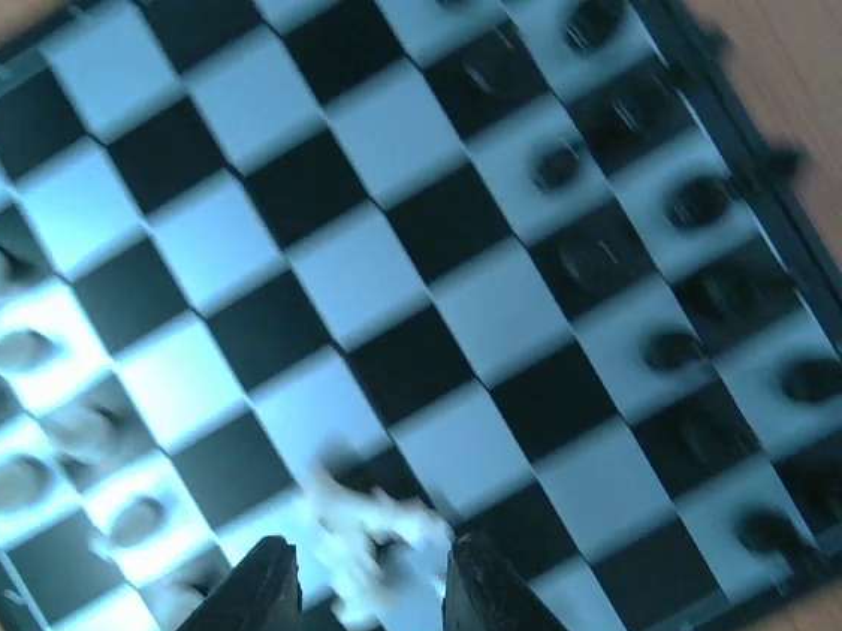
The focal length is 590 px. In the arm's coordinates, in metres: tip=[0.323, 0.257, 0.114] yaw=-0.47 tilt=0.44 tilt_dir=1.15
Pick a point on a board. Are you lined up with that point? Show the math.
Board: pixel (334, 269)
Going straight down, the gripper lands at: (378, 466)
Gap right in the image ≈ -0.014 m
Gap up in the image ≈ 0.060 m
Image right, in the arm's axes = (cos(yaw), sin(yaw)) = (cos(-0.47), sin(-0.47)) = (0.892, -0.453)
Image up, in the arm's axes = (-sin(yaw), cos(yaw)) = (0.453, 0.892)
Move = gap right × image right + gap up × image up = -0.014 × (0.892, -0.453) + 0.060 × (0.453, 0.892) = (0.015, 0.060) m
Target = tip + move = (0.323, 0.257) + (0.015, 0.060) = (0.338, 0.317) m
Length of the move = √(0.015² + 0.060²) = 0.062 m
Lined up (within 0.02 m)? 0.062 ≥ 0.02, so no
